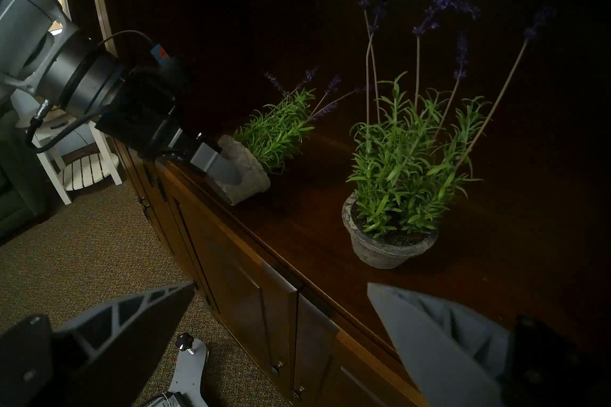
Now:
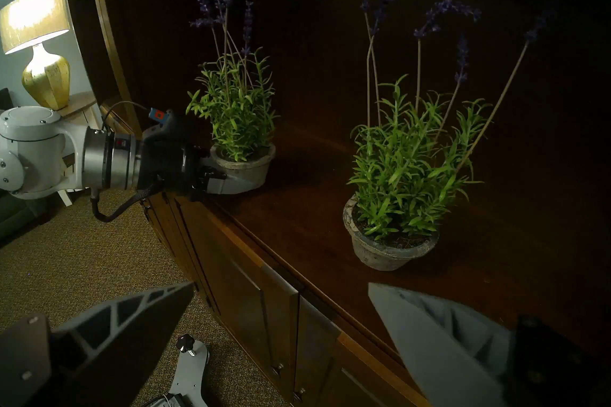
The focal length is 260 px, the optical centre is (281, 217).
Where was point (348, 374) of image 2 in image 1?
[347, 372]
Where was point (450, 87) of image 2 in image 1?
[449, 85]
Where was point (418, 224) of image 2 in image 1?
[417, 222]
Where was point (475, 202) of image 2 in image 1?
[474, 200]
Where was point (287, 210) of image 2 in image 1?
[286, 209]
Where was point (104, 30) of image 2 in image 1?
[103, 29]
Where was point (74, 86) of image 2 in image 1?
hidden
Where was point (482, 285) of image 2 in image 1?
[481, 283]
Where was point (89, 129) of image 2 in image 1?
moved
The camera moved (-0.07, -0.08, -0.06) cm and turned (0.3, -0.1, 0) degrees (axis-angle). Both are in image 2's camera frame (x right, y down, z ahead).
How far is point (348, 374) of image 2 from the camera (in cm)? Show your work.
In image 1: (347, 372)
Lens distortion: too large to triangulate
Depth ≈ 28.5 cm
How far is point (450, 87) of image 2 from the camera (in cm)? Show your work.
In image 1: (449, 85)
Lens distortion: too large to triangulate
Depth ≈ 32.2 cm
